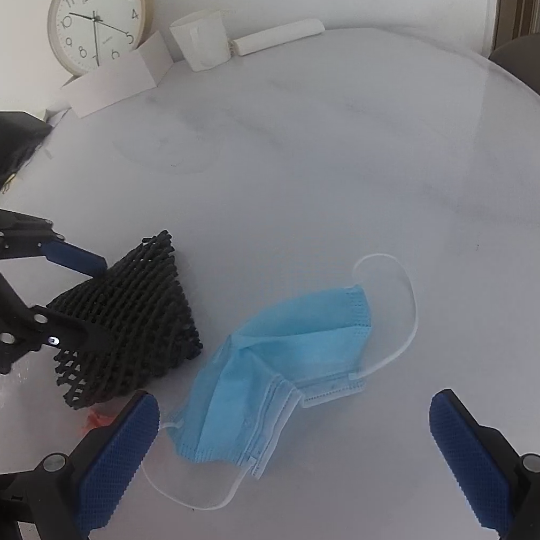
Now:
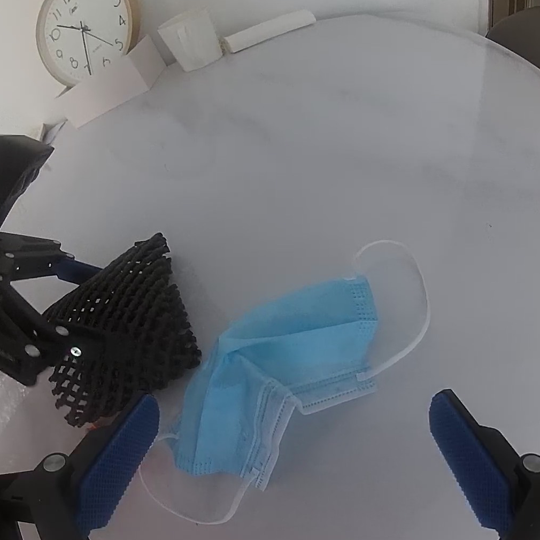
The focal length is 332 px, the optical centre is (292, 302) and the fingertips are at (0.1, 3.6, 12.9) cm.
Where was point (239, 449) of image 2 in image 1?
[240, 438]
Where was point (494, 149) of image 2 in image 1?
[488, 172]
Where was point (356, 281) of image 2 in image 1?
[353, 290]
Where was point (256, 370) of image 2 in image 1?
[264, 365]
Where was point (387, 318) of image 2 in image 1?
[380, 325]
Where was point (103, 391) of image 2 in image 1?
[106, 372]
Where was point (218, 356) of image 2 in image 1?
[231, 351]
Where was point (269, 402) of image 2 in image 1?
[275, 394]
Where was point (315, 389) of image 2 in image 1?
[313, 385]
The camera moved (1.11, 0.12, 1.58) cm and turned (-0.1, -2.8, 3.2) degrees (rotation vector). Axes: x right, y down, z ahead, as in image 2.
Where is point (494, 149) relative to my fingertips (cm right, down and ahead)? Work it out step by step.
In image 1: (488, 172)
Lens distortion: too large to triangulate
Depth ≈ 22.1 cm
Right of the camera ≈ 17.2 cm
Down from the camera ≈ -13.0 cm
Offset = (right, down, depth) - fingertips = (17.2, -13.0, 22.1) - (0.1, 3.6, 12.9) = (17.1, -16.6, 9.2) cm
If I closed now, would that point be between the fingertips? no
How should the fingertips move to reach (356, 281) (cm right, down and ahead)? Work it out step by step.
In image 1: (353, 290)
Lens distortion: small
Without the rotation = (353, 290) rotated by (0.1, 2.8, -3.2) degrees = (369, 285)
Shift in x = 369 - 356 = 13 px
Pixels from centre = 369 - 292 = 77 px
Depth = (focal length * move right - pixels from centre * move ahead) / shift = (332 * 1.11 - 77 * 1.58) / 13 = (368.52 - 121.66) / 13 = 246.86 / 13 = 19.0 cm
Right of the camera = (x - centre x) * depth / focal length = (356 - 292) * 19.0 / 332 = 3.7 cm
Down from the camera = (y - centre y) * depth / focal length = (281 - 302) * 19.0 / 332 = -1.2 cm
Offset = (right, down, depth) - fingertips = (3.7, -1.2, 19.0) - (0.1, 3.6, 12.9) = (3.6, -4.8, 6.1) cm
If I closed now, would that point be between the fingertips? no
